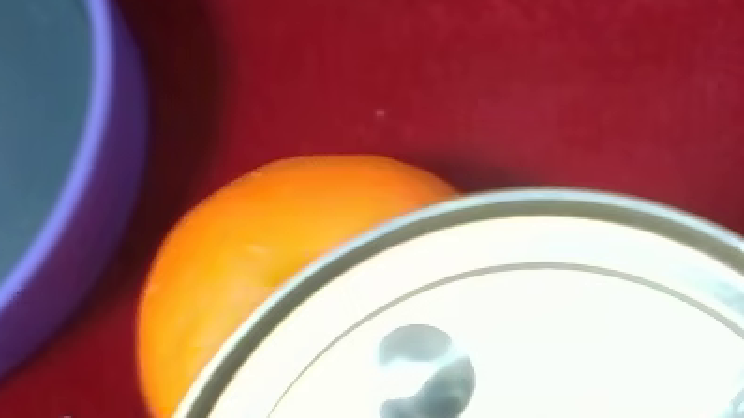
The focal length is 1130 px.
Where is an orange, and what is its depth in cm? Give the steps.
Position in the image: (278, 218)
Edge pixels: (138, 348), (378, 157)
Apparent size = √((378 - 138)² + (348 - 157)²) = 307 px
Real size ≈ 5.8 cm
Depth = focal length × real size / apparent size = 1130 × 5.8 / 307 = 21.3 cm
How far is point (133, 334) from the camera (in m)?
0.258
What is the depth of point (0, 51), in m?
0.271
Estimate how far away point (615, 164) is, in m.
0.266
